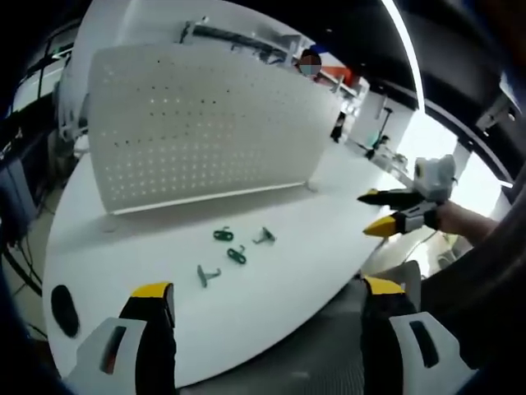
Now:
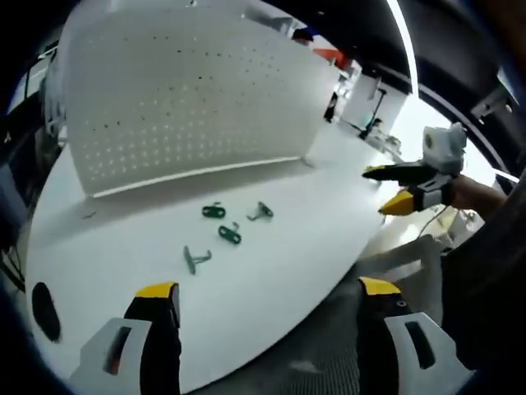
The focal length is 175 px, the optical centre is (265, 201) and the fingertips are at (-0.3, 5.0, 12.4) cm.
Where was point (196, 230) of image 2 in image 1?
[207, 250]
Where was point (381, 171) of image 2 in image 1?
[374, 196]
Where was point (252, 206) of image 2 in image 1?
[257, 231]
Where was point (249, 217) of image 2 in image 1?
[254, 241]
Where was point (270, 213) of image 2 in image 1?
[273, 238]
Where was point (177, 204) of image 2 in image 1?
[191, 226]
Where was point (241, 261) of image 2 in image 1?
[246, 279]
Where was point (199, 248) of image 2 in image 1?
[210, 266]
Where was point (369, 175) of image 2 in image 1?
[363, 199]
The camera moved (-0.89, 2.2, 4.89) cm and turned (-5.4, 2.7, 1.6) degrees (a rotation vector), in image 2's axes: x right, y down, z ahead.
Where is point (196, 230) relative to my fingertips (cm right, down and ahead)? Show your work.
In image 1: (207, 250)
Lens distortion: small
Corrected for the turn = (207, 250) rotated by (5.4, -2.7, -1.6) degrees = (200, 235)
Parallax in y = 235 - 230 = 5 px, too small to triangulate
Estimated depth: about 28.8 cm
Right of the camera: about -12.2 cm
Down from the camera: about 5.0 cm
Offset = (right, down, depth) - fingertips = (-12.2, 5.0, 28.8) - (-0.3, 5.0, 12.4) = (-11.9, 0.0, 16.4) cm
Is that point where the fingertips would close? no
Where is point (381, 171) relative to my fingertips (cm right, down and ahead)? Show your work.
In image 1: (374, 196)
Lens distortion: too large to triangulate
Estimated depth: about 25.6 cm
Right of the camera: about 20.5 cm
Down from the camera: about -5.2 cm
Offset = (right, down, depth) - fingertips = (20.5, -5.2, 25.6) - (-0.3, 5.0, 12.4) = (20.8, -10.2, 13.2) cm
Is that point where the fingertips would close? no
